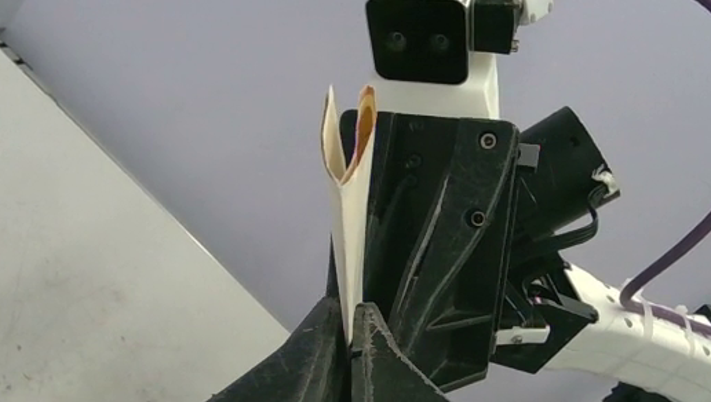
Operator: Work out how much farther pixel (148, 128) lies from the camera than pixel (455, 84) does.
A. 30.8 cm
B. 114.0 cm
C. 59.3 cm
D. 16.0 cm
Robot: C
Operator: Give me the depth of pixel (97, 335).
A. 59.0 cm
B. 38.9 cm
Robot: A
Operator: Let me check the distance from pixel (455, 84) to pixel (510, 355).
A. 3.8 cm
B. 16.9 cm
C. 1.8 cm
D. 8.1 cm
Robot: B
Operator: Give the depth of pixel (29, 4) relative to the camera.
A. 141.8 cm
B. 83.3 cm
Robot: B
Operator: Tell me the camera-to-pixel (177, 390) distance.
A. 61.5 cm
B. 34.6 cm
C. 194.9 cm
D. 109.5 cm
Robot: A
